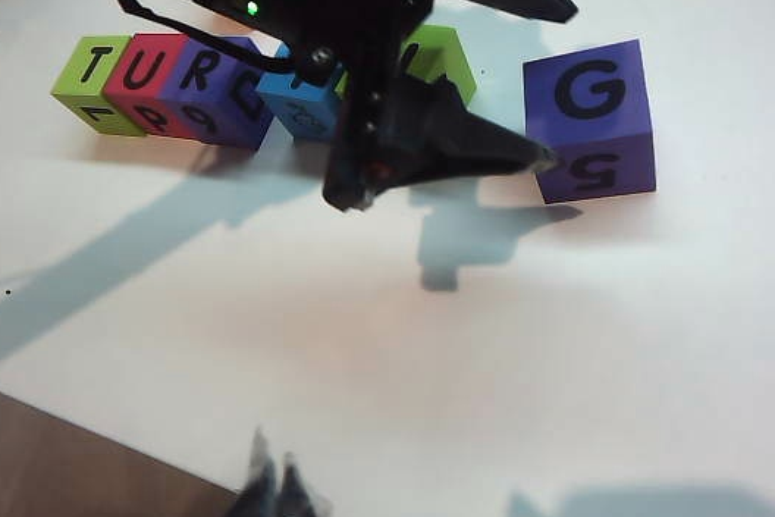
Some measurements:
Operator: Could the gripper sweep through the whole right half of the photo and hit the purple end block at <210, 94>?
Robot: no
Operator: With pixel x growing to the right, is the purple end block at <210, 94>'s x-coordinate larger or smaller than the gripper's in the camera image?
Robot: smaller
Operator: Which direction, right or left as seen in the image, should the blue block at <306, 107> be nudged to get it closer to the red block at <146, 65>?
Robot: left
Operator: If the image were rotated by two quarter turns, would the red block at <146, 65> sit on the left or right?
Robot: right
